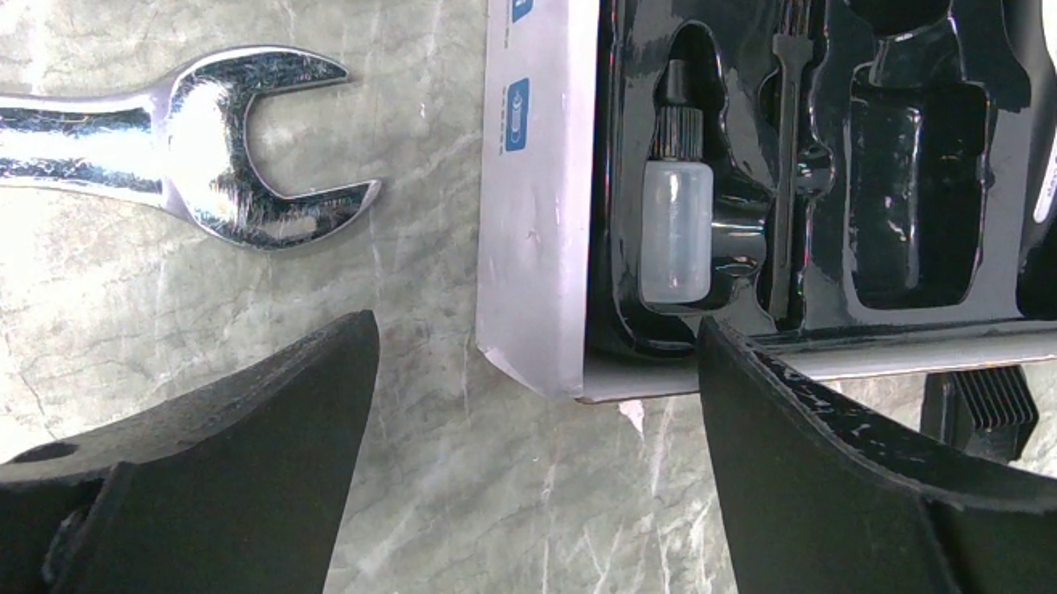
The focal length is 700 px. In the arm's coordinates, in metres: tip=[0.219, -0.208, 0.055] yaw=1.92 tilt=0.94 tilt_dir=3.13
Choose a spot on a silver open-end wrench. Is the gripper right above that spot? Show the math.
Silver open-end wrench: at (146, 148)
Where the gripper would land: (535, 331)
Error right in the picture ≈ -0.076 m
Error up in the picture ≈ 0.038 m
Picture right, in the arm's axes = (cos(yaw), sin(yaw)) = (cos(1.92), sin(1.92)) = (-0.342, 0.940)
Picture up, in the arm's axes = (-sin(yaw), cos(yaw)) = (-0.940, -0.342)
Move = error right · picture right + error up · picture up = -0.076 · (-0.342, 0.940) + 0.038 · (-0.940, -0.342) = (-0.010, -0.084) m
Target = tip + move = (0.219, -0.208) + (-0.010, -0.084) = (0.209, -0.292) m
Length of the move = √((-0.010)² + (-0.084)²) = 0.085 m
Lined up (within 0.02 m)? 0.085 ≥ 0.02, so no
